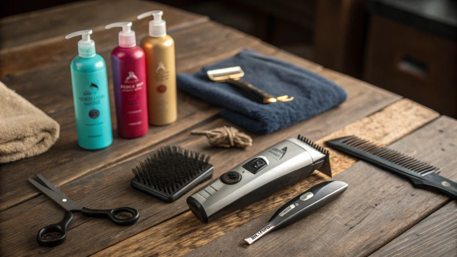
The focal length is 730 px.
Estimate the true distance between the shampoo bottle @ (90,95) and the navy blue folded towel @ (269,82). Answer: 337 mm
Estimate how far from the lens the navy blue folded towel @ (269,82) is. Answer: 1232 mm
Work out which of the scissors @ (69,215) and the gold shampoo bottle @ (159,71) is closer to the camera. Answer: the scissors
The pink shampoo bottle @ (129,83) or the point at (21,76), farther from camera? Answer: the point at (21,76)
If I'm looking through this camera, how far away is the shampoo bottle @ (90,95)? Answer: 1020 mm
